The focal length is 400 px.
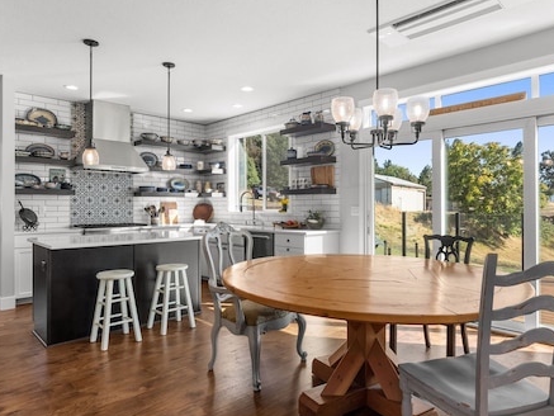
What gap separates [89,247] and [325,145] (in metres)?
2.98

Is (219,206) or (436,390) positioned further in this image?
(219,206)

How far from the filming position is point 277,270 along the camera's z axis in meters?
2.34

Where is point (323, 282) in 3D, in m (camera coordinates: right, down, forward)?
(0.24, 0.38, 2.03)

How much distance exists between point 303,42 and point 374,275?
2.35 metres

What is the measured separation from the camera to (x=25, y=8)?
2.97 m

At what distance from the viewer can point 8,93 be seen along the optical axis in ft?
15.0

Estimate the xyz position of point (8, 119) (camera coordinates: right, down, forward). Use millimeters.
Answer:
(-3050, -1004, 4610)

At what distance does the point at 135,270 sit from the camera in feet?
12.5

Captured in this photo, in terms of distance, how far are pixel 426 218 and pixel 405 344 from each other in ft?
4.77

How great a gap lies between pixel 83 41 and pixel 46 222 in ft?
9.33

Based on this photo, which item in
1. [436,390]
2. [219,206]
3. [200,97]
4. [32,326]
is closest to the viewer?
[436,390]

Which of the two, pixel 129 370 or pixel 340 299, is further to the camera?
pixel 129 370

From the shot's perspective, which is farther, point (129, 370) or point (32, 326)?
point (32, 326)

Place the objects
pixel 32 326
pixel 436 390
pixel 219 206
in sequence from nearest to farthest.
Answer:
1. pixel 436 390
2. pixel 32 326
3. pixel 219 206

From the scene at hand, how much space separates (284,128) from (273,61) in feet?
5.41

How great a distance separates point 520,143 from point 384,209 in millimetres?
1541

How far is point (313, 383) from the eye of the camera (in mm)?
2564

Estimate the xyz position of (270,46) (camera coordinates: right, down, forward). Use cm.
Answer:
(-5, -150, 368)

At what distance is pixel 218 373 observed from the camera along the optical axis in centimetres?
276

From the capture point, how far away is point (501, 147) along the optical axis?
366 cm

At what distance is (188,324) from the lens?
390 cm

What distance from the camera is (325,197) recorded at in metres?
5.19
